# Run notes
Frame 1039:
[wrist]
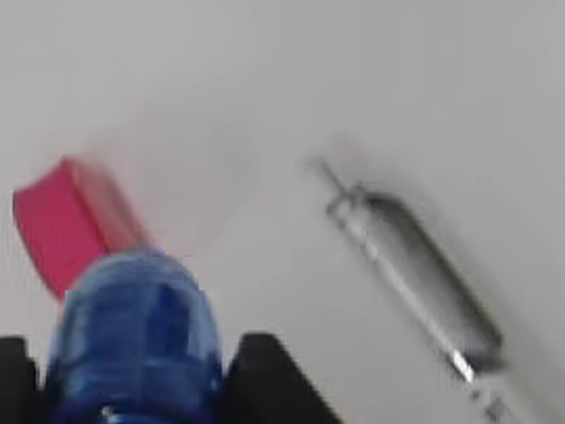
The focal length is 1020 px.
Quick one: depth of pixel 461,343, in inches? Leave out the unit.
9.9

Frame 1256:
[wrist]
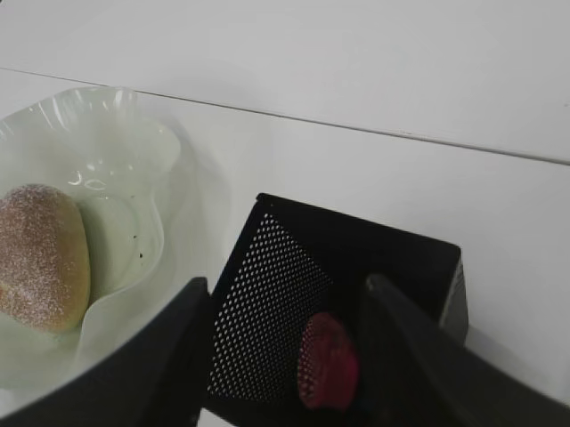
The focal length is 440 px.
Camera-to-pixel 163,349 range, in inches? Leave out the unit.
3.2

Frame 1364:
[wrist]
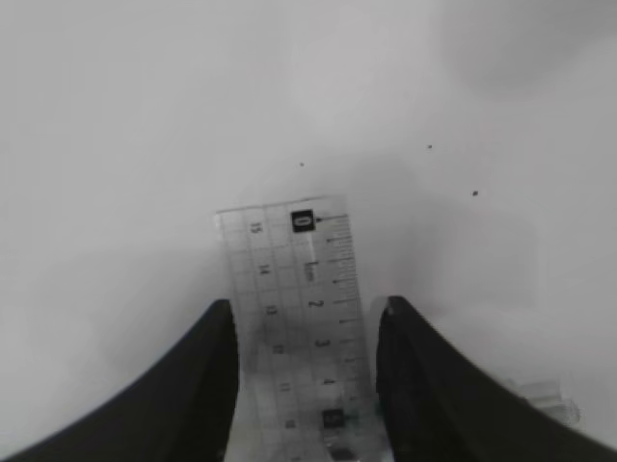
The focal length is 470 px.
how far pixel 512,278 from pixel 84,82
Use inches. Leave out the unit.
4.9

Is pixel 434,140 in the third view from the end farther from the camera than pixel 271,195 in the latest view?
yes

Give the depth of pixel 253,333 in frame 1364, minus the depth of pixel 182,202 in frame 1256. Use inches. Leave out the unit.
-8.1

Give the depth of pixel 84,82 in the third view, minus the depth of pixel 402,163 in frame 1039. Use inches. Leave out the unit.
-5.4

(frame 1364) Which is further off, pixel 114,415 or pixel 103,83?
pixel 103,83

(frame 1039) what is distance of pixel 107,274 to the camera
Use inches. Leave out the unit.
4.9

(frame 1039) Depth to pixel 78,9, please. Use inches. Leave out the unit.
10.8

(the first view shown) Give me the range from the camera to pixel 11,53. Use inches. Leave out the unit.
10.9

